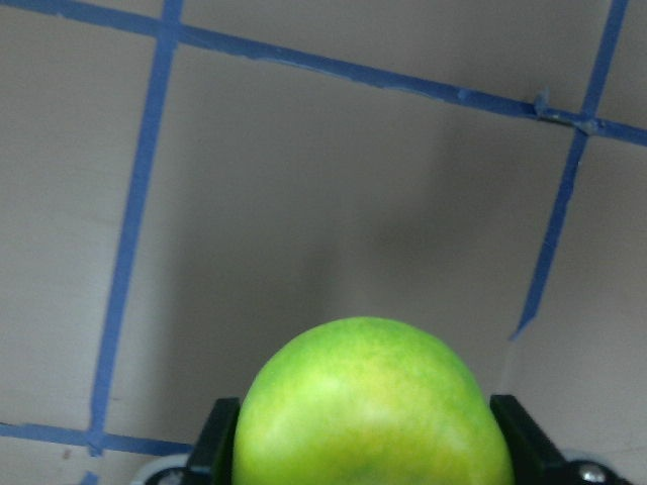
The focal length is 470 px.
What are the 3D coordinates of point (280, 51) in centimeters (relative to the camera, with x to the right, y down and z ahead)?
(-2.5, -10.7, 26.0)

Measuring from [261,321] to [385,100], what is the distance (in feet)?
0.488

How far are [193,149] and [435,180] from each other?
0.141 meters

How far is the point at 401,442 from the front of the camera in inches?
4.98

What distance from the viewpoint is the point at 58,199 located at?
0.855 ft

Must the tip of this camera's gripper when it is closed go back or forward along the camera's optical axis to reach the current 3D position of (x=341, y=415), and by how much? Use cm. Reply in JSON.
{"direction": "back", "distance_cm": 3.2}

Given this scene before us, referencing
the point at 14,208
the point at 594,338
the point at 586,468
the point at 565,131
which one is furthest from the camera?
the point at 594,338

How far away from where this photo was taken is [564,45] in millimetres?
275

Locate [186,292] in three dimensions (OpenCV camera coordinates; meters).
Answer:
(-0.082, 0.028, 0.275)

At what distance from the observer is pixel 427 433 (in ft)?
0.420

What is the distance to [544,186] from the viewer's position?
0.286 m

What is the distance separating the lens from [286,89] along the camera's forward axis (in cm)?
26.4

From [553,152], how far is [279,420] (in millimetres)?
239

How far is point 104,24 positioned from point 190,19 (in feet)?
0.148

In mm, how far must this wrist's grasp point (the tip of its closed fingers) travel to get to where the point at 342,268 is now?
128

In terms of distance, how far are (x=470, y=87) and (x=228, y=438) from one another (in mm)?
231

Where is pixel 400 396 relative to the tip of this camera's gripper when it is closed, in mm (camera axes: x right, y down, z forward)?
(8, -15, -29)

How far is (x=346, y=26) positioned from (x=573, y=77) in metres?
0.139

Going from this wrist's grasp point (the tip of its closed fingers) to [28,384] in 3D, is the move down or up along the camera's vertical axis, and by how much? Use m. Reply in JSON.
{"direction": "down", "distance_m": 0.025}

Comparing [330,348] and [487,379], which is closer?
[330,348]

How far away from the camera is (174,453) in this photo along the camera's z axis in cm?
28.7

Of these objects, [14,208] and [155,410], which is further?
[155,410]

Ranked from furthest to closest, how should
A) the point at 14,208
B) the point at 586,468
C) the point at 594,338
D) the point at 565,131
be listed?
the point at 594,338 → the point at 565,131 → the point at 14,208 → the point at 586,468

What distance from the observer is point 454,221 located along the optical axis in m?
0.284

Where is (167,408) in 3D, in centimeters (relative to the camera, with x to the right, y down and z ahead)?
(-9.6, 9.9, 28.3)

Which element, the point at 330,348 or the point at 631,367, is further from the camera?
the point at 631,367

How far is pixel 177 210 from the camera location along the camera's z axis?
0.878ft
